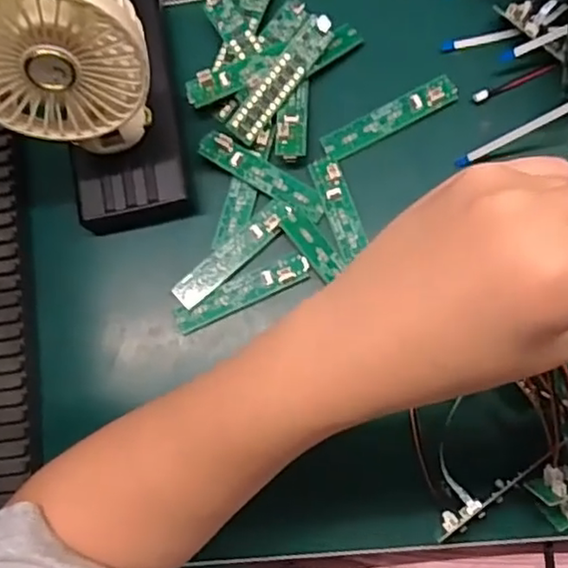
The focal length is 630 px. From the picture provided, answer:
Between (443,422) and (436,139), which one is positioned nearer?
(443,422)

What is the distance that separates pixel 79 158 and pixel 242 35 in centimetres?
12.4

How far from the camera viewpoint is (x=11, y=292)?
1.235 ft

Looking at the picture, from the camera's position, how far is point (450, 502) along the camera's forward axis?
0.329 meters

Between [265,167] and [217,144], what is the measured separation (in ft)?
0.102

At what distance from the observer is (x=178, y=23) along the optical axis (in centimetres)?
43.2

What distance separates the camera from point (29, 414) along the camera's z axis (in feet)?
1.185

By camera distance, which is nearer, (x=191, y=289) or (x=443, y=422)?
(x=443, y=422)

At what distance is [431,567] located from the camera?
36.8 cm

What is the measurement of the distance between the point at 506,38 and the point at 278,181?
0.516 feet

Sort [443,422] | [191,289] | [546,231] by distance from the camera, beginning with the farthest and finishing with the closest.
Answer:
[191,289]
[443,422]
[546,231]

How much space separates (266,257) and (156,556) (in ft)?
0.585

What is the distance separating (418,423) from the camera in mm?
344

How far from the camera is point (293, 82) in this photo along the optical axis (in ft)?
1.299

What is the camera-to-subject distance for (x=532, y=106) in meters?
0.380

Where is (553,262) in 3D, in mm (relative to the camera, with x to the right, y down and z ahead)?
(68, -5, 160)

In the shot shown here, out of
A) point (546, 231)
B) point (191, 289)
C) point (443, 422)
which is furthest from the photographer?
point (191, 289)

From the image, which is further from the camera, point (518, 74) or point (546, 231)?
point (518, 74)

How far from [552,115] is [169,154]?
0.711 feet

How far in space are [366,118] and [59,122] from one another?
173 mm

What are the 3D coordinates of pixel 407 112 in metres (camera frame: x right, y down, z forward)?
(0.074, -0.100, 0.391)

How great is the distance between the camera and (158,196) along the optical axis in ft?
1.249

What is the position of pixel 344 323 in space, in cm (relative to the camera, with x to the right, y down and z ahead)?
(2.0, 1.3, 20.4)
